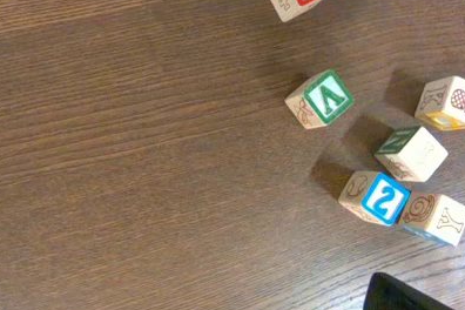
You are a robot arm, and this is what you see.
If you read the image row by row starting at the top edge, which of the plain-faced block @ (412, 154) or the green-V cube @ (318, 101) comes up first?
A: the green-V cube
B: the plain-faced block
A: the green-V cube

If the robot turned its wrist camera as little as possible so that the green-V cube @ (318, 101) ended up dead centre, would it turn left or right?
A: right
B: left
A: right

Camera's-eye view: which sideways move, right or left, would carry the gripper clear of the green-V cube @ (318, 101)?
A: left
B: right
A: left

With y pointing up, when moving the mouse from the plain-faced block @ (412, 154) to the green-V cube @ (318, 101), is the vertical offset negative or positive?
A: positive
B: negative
A: positive

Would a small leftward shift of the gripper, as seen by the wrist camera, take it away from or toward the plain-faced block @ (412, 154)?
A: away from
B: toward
A: away from

